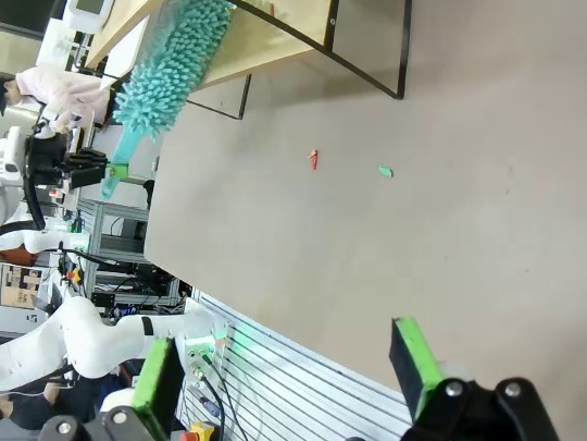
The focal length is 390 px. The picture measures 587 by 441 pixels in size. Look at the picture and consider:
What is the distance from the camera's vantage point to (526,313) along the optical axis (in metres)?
0.35

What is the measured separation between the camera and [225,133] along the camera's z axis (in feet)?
2.77

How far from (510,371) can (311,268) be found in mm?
333

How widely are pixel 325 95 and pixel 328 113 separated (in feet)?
0.12

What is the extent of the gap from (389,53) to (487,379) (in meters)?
0.46

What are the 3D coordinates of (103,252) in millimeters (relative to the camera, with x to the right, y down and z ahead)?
(-1173, 199, 2225)

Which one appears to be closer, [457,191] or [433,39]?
[457,191]

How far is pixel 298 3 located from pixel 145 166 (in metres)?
3.65

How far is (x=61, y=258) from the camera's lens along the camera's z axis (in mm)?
2483

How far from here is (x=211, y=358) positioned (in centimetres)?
97.1

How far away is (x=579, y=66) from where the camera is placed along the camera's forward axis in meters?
0.33

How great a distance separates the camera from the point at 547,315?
0.34 m

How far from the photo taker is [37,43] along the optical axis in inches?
159.35

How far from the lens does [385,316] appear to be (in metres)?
0.49

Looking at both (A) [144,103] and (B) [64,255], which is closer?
(A) [144,103]

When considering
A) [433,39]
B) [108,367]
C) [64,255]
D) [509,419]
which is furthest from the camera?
[64,255]

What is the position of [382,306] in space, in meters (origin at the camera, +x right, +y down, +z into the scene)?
(0.116, 0.112, 0.495)

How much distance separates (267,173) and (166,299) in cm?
213.0

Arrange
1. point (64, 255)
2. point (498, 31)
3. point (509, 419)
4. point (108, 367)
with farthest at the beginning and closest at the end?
point (64, 255) > point (108, 367) > point (498, 31) > point (509, 419)

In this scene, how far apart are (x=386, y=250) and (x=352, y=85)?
265 millimetres

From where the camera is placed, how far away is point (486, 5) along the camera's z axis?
16.50 inches

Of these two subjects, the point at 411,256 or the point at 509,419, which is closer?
the point at 509,419

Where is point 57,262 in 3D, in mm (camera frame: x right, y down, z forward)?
(-1863, 342, 2689)
